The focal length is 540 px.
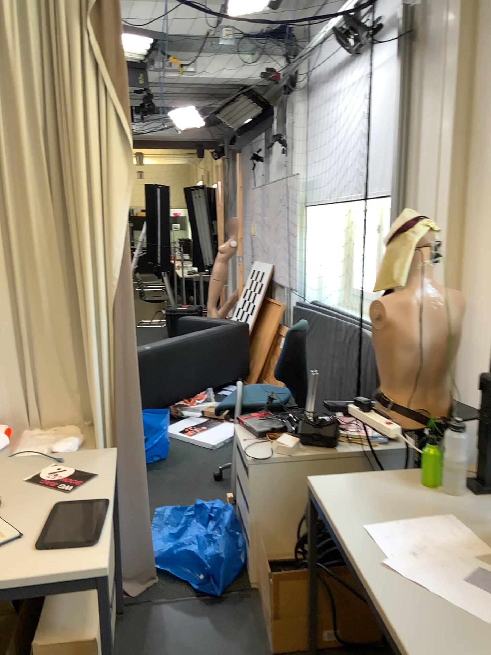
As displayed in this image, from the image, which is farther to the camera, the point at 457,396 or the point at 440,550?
the point at 457,396

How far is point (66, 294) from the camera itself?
242cm

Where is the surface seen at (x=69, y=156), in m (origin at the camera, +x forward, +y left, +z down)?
(2.21, 0.71, -0.67)

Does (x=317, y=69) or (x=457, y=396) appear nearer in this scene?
(x=457, y=396)

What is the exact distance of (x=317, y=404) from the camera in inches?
146

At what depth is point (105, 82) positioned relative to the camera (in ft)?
6.99

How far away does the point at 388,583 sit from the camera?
4.41 feet

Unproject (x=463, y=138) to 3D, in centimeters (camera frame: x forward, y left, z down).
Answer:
(235, -94, -78)

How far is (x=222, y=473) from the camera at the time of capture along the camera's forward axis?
350cm

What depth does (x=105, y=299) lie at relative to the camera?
224cm

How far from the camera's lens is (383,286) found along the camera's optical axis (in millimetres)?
2096

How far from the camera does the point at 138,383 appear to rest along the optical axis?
4.34 m

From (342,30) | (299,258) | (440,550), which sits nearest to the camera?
(440,550)

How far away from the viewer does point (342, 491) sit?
1.80 m

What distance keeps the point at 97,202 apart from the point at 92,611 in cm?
146

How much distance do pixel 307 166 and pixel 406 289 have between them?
2.73 meters

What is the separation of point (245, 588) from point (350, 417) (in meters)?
0.89

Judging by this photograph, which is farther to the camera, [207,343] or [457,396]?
[207,343]

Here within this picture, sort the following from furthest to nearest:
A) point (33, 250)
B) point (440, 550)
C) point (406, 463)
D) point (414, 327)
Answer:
point (33, 250) > point (406, 463) > point (414, 327) > point (440, 550)

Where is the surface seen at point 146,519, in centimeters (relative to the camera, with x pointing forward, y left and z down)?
(246, 45, 90)

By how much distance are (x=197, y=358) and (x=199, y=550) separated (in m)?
2.48

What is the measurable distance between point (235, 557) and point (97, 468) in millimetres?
889

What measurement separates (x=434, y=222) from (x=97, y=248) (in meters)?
1.59
